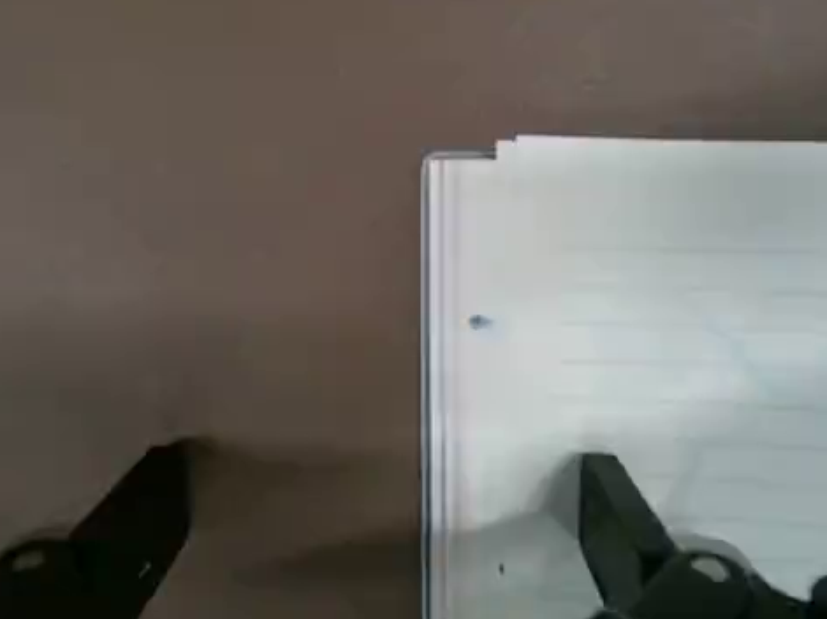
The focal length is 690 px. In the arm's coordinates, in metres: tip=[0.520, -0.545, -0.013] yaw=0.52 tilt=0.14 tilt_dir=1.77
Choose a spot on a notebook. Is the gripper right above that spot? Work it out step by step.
Notebook: at (746, 319)
Spot straight below the gripper: (387, 461)
Offset right in the image ≈ 0.075 m
Offset up in the image ≈ 0.034 m
Image right, in the arm's axes = (cos(yaw), sin(yaw)) = (cos(0.52), sin(0.52)) = (0.868, 0.497)
Image up, in the arm's axes = (-sin(yaw), cos(yaw)) = (-0.497, 0.868)
Move = offset right · image right + offset up · image up = 0.075 · (0.868, 0.497) + 0.034 · (-0.497, 0.868) = (0.048, 0.067) m
New position = tip + move = (0.520, -0.545) + (0.048, 0.067) = (0.568, -0.478) m
Length of the move = √(0.048² + 0.067²) = 0.082 m
Lined up (within 0.02 m)? 0.082 ≥ 0.02, so no
